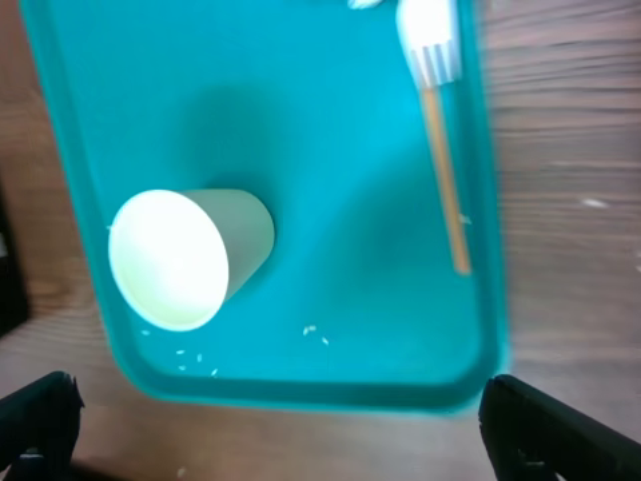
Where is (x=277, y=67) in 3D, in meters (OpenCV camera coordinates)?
(-0.027, -0.108, 0.269)

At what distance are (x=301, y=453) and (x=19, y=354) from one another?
31.4cm

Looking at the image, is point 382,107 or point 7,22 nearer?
point 382,107

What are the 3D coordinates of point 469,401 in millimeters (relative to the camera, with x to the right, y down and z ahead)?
(88, 96, 266)

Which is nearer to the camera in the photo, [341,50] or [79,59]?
[341,50]

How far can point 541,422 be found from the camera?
0.08m

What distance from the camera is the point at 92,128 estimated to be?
32.4 centimetres

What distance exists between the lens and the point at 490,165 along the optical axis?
0.24 metres

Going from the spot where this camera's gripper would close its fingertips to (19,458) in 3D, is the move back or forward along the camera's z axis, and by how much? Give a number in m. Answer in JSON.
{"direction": "back", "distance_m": 0.023}

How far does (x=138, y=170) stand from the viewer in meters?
0.32

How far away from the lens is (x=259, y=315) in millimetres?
314

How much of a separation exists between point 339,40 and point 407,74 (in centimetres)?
4.5

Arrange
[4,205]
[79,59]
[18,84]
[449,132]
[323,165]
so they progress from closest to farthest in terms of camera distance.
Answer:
[449,132], [323,165], [79,59], [18,84], [4,205]

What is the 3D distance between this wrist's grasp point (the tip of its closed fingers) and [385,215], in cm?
18.9

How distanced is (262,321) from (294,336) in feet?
0.09

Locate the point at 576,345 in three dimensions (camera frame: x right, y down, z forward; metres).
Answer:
(0.144, 0.059, 0.259)

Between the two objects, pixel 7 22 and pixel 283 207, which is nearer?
pixel 283 207

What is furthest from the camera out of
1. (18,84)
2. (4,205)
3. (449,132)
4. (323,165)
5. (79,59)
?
(4,205)

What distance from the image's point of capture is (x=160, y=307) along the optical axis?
23.5 centimetres

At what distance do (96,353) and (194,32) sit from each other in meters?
0.29

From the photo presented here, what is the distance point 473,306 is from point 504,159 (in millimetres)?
86

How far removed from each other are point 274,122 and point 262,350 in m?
0.17

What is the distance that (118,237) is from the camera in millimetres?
231

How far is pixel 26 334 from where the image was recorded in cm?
41.3

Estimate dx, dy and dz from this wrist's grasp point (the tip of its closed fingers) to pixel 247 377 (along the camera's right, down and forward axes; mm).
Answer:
(-47, 71, 236)

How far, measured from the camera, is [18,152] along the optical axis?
360mm

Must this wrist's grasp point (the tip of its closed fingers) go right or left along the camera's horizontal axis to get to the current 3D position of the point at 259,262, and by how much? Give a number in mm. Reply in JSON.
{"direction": "left", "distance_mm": 31}
